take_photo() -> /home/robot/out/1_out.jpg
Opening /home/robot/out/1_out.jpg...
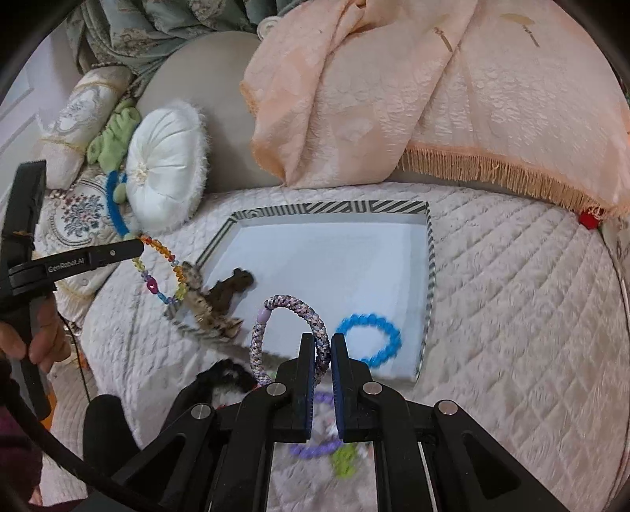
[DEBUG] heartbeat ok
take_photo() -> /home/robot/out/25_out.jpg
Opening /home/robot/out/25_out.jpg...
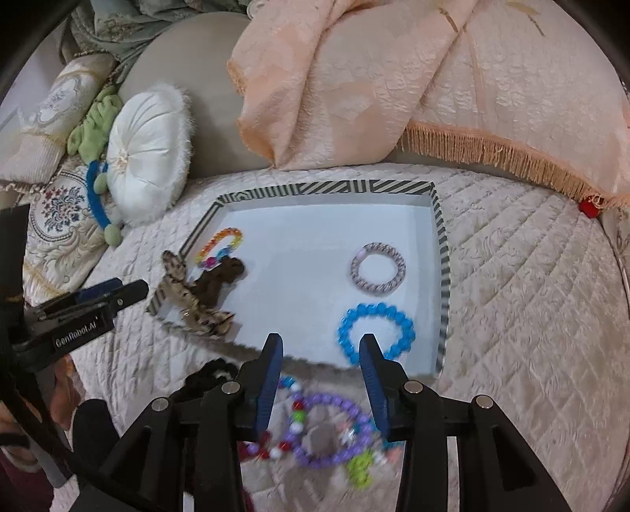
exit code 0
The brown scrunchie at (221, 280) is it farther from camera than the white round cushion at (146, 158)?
no
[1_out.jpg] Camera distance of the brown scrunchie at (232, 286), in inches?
around 12.1 in
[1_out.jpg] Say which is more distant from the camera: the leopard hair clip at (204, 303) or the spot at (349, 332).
the leopard hair clip at (204, 303)
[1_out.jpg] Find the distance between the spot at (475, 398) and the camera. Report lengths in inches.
around 6.3 in
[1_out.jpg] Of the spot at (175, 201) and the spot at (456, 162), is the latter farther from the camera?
no
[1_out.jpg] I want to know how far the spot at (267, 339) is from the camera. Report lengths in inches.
around 10.4 in
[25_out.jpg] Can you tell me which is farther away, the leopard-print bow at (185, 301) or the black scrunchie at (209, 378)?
the leopard-print bow
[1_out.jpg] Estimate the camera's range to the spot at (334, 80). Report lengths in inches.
around 12.2 in
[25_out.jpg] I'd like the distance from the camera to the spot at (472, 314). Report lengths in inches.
around 7.5 in
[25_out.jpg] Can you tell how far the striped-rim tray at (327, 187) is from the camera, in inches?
around 12.2 in
